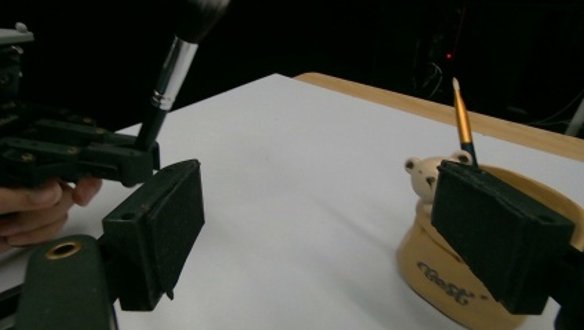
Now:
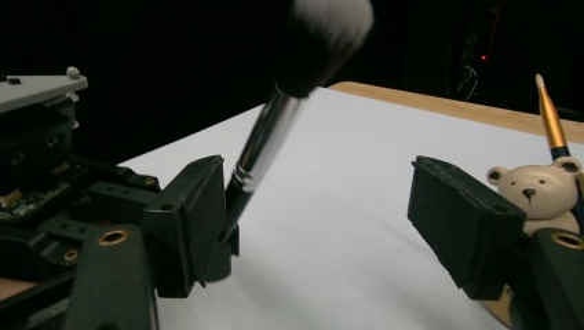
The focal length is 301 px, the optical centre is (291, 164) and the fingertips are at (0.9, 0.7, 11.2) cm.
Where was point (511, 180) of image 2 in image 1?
[419, 169]
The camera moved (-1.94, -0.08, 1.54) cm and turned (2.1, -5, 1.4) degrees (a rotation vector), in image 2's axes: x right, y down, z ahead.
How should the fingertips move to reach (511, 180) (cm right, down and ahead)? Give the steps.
Match in image 1: (419, 169)
Lens distortion: small
Without the rotation = (419, 169) rotated by (-2.1, 5, -1.4) degrees = (452, 177)
Disparity in x = 452 - 511 = -59 px
Pixels from centre = 452 - 291 = 161 px
Depth = (focal length * move right - pixels from centre * move ahead) / disparity = (301 * (-1.94) - 161 * 1.54) / (-59) = (-583.94 - 247.94) / (-59) = -831.88 / (-59) = 14.1 cm
Right of the camera ~ 10.5 cm
Down from the camera ~ 0.8 cm
Offset = (right, down, depth) - fingertips = (10.5, 0.8, 14.1) - (0.9, 0.7, 11.2) = (9.6, 0.1, 2.9) cm
Between the fingers? no
